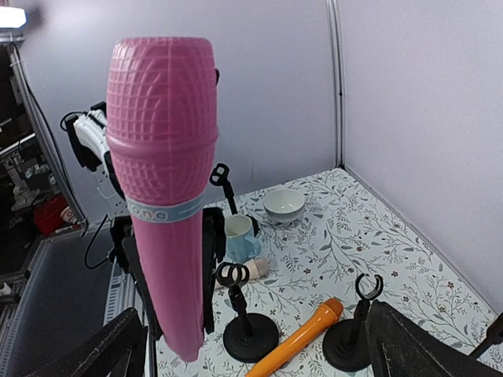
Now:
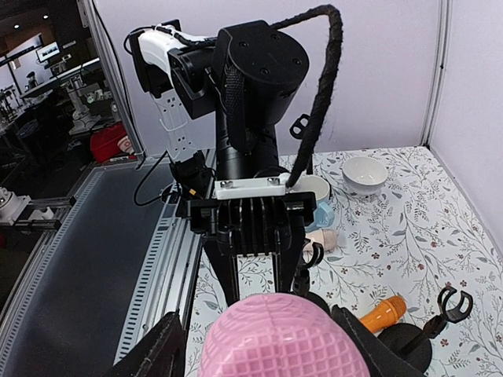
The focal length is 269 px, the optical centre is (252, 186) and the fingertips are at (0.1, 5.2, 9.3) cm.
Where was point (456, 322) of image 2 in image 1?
[372, 298]
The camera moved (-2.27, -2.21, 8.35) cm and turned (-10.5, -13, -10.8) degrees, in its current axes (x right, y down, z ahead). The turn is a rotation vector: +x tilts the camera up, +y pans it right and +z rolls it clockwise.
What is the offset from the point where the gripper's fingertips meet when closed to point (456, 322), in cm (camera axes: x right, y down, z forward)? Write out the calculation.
Same point in image 1: (372, 298)
Lens distortion: too large to triangulate
Estimated depth ≈ 20.8 cm
Right of the camera ≈ 22.3 cm
Down from the camera ≈ 14.9 cm
Offset = (right, down, depth) − fingertips = (22.3, 14.9, 20.8) − (0.1, 5.2, 9.3) = (22.2, 9.7, 11.5) cm
Between the fingers? no
